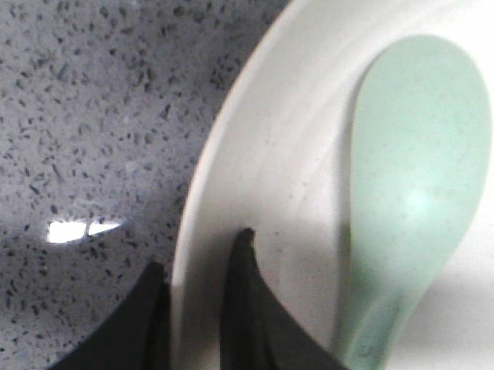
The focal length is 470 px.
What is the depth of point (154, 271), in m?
0.113
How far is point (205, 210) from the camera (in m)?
0.114
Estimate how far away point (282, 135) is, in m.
0.127
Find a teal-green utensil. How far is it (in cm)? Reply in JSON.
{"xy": [420, 145], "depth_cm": 13.3}
